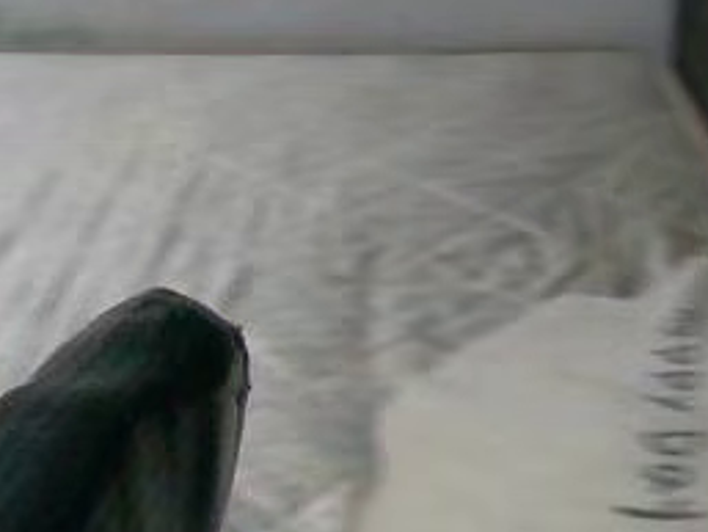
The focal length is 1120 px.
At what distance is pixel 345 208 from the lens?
1.017 meters

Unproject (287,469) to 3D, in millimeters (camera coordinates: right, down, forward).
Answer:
(-40, 129, 715)

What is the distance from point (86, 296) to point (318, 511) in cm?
31.5

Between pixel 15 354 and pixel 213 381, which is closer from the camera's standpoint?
pixel 213 381

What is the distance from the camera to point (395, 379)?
79.2 centimetres

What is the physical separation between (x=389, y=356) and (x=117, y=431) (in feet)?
2.425

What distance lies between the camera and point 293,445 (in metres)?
0.736

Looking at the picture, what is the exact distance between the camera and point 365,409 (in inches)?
30.05

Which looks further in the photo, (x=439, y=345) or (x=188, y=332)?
(x=439, y=345)

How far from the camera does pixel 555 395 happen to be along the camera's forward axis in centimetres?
51.8

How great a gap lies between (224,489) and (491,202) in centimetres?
92.2

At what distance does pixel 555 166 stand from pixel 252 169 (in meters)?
0.288

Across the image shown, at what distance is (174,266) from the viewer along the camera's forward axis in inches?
37.12

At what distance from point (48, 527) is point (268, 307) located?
81.4 cm

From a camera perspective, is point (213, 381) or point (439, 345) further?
point (439, 345)

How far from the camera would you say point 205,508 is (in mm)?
95

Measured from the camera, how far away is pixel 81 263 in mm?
955

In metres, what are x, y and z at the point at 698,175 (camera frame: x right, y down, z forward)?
(0.325, -0.086, 1.031)

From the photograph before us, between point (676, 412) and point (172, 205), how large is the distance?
0.660 metres

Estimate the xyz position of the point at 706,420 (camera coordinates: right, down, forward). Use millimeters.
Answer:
(146, 64, 448)

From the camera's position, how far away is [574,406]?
49.9cm
